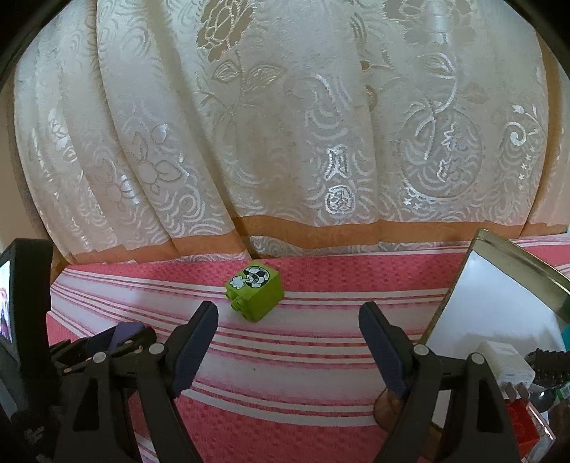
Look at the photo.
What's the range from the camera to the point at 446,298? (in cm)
11.4 centimeters or so.
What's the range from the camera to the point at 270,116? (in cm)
16.5 centimeters or so.
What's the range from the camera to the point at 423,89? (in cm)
12.7 centimeters or so.
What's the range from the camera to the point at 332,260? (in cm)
23.5 centimeters or so.
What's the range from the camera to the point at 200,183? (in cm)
19.2 centimeters or so.
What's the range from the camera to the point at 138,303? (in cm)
21.4 centimeters or so.
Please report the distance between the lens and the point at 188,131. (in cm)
Around 16.7 centimeters.
